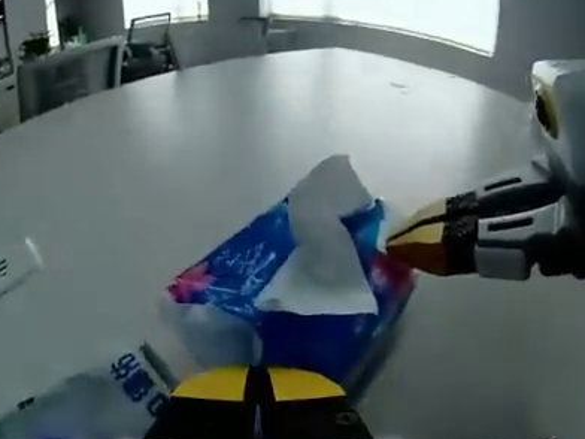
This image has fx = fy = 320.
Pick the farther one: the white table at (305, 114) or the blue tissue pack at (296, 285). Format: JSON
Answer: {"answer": "white table"}
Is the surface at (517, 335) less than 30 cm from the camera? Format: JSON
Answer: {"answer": true}
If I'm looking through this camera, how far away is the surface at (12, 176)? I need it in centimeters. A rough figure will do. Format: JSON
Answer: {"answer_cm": 35}
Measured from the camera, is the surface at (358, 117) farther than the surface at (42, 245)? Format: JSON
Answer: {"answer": true}
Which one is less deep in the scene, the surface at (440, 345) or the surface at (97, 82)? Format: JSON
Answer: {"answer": "surface at (440, 345)"}
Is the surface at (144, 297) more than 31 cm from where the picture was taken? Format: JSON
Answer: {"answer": false}
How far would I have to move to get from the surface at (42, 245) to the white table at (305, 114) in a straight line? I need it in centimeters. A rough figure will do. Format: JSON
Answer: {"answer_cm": 39}
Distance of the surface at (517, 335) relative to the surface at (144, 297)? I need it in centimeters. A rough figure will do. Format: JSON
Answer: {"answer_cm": 27}
